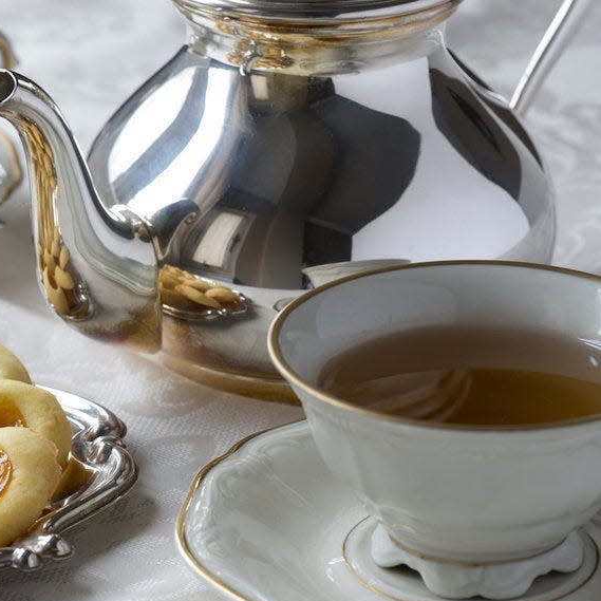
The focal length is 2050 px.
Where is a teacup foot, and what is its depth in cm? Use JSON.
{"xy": [480, 573], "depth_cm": 45.5}
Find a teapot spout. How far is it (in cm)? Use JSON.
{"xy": [76, 221], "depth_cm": 54.3}
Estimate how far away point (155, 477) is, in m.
0.531
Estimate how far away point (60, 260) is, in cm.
54.9
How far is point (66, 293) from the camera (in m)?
0.553
